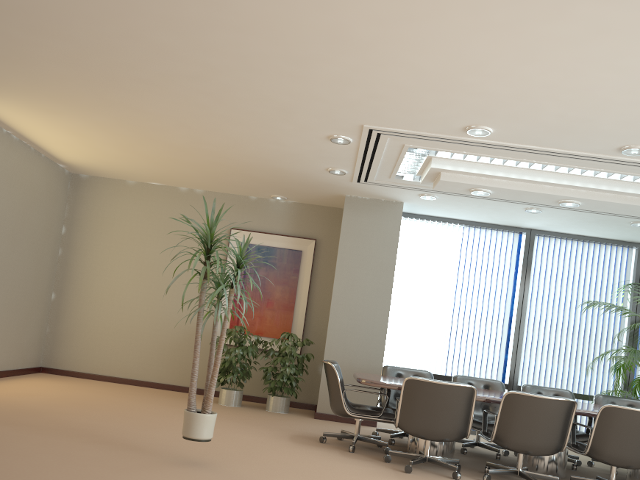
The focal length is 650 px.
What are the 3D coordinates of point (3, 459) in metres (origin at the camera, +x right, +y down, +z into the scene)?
(-2.12, 1.46, 4.19)

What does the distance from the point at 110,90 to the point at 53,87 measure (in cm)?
59

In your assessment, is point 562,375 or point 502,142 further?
point 562,375

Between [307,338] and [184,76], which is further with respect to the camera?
[307,338]

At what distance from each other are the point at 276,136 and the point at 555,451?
13.1ft

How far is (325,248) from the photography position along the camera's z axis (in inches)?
383

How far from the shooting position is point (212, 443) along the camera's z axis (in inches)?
226

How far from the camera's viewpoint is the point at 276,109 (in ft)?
19.3

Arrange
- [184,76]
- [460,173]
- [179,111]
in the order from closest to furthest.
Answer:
[184,76], [179,111], [460,173]

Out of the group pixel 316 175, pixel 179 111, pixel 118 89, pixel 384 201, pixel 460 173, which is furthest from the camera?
pixel 384 201

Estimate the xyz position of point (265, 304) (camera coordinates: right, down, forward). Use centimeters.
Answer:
(-81, 96, 957)

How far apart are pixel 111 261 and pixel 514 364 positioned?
6.11m

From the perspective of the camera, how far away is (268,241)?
9.72 metres

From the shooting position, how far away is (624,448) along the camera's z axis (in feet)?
18.2

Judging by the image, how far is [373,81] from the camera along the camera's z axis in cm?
499

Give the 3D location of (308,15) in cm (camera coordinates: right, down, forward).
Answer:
(-7, -137, 412)

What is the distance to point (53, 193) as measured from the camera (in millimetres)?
9341

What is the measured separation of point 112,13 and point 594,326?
7.79m

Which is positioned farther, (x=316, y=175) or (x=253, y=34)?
(x=316, y=175)

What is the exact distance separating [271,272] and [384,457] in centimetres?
419

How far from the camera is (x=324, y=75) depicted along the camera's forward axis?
4996 millimetres

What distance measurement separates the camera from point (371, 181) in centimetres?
791

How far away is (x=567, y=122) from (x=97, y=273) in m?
7.03
